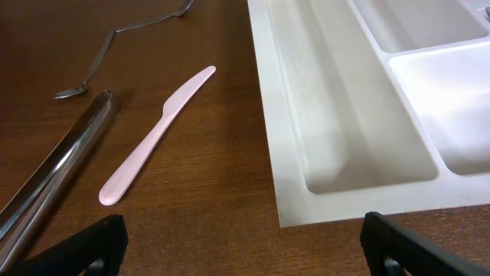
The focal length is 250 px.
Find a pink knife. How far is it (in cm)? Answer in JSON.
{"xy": [118, 183], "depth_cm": 21.8}
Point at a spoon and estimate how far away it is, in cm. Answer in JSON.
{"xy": [66, 93], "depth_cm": 29.7}
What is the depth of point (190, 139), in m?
0.235
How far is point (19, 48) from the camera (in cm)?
37.5
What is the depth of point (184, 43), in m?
0.314
